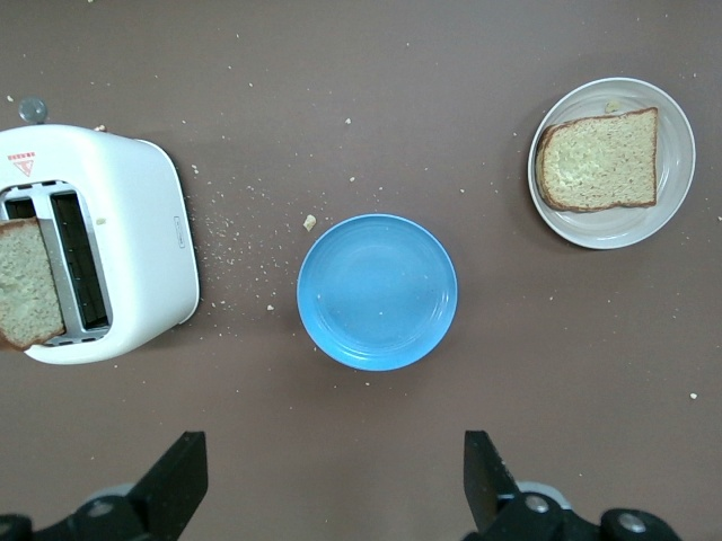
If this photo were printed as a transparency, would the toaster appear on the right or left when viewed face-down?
right
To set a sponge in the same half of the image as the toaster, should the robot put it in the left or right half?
left
